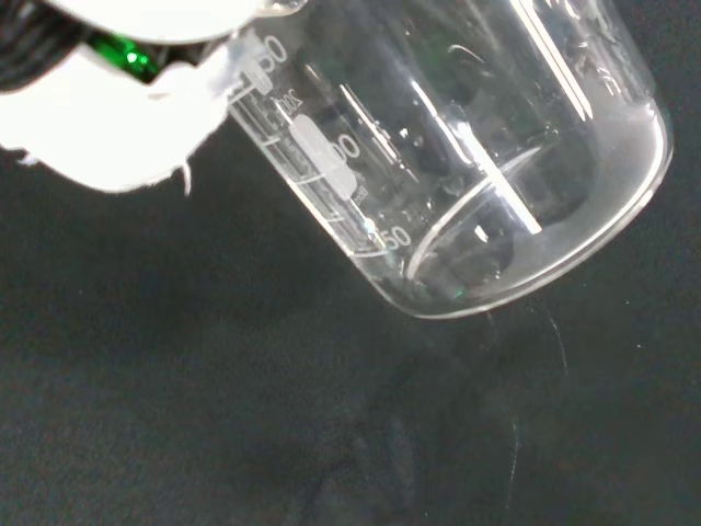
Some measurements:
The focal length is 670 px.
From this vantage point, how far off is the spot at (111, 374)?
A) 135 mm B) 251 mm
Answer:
B
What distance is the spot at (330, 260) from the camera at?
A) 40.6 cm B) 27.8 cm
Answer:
B
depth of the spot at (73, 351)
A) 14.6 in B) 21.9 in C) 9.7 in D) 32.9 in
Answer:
C
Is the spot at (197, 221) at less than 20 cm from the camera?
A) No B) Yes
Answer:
A
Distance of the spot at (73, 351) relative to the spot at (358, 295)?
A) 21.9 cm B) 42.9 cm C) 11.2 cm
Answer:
C
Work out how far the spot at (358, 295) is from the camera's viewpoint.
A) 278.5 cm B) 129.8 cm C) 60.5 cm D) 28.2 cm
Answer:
D
